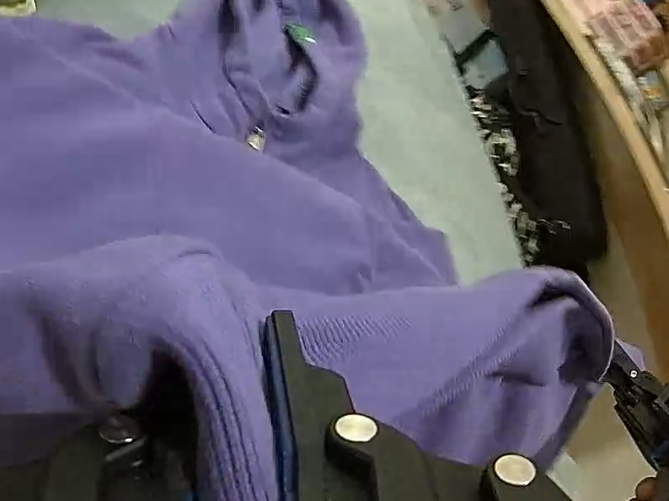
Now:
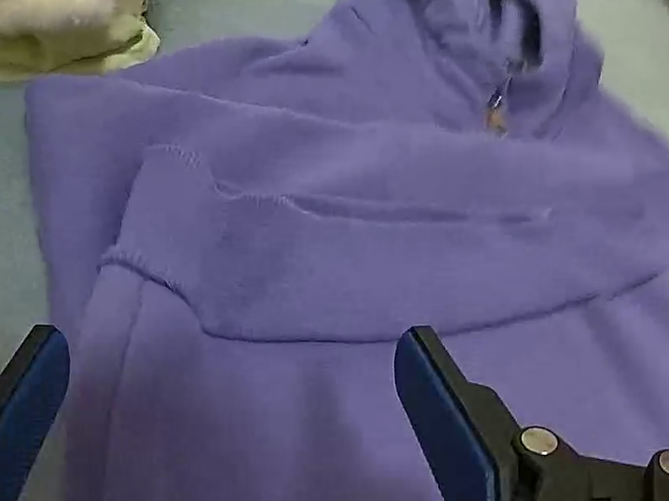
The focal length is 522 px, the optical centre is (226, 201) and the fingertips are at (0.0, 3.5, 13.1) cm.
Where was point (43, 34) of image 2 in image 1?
out of view
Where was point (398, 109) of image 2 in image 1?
[175, 104]
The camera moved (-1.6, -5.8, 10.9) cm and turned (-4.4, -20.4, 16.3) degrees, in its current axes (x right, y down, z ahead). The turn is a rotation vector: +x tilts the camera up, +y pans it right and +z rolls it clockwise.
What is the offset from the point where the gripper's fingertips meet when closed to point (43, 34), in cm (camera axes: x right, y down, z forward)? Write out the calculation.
In image 1: out of view, so can't triangulate
Depth by eye: about 21.9 cm
Right of the camera: about -8.3 cm
Down from the camera: about -7.6 cm
From the fingertips = (right, down, depth) - fingertips = (-8.3, -7.6, 21.9) - (0.0, 3.5, 13.1) = (-8.3, -11.1, 8.8) cm
Between the fingers? no
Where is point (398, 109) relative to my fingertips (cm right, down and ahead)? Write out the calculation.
In image 1: (175, 104)
Lens distortion: too large to triangulate
Depth by eye: about 25.4 cm
Right of the camera: about 8.9 cm
Down from the camera: about -4.7 cm
From the fingertips = (right, down, depth) - fingertips = (8.9, -4.7, 25.4) - (0.0, 3.5, 13.1) = (8.9, -8.2, 12.3) cm
Between the fingers? no
